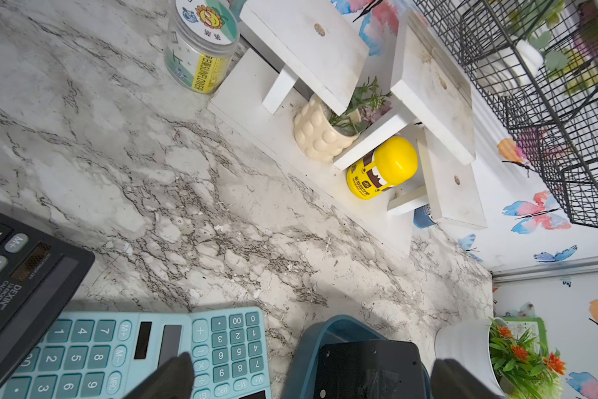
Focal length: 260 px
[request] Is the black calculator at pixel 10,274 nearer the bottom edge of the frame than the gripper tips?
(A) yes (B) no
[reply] (B) no
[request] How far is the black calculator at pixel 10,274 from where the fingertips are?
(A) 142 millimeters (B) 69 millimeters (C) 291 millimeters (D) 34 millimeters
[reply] (C) 291 millimeters
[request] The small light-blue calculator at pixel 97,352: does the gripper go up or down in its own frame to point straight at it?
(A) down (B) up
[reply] (A) down
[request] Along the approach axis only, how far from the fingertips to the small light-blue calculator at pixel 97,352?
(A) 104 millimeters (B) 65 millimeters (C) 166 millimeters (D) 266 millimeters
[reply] (A) 104 millimeters
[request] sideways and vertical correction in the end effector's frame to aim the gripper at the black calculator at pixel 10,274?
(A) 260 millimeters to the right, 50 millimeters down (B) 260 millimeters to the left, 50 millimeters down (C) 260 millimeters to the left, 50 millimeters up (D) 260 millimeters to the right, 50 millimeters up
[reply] (B) 260 millimeters to the left, 50 millimeters down
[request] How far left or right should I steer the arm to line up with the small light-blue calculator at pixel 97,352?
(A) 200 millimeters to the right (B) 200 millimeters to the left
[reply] (B) 200 millimeters to the left
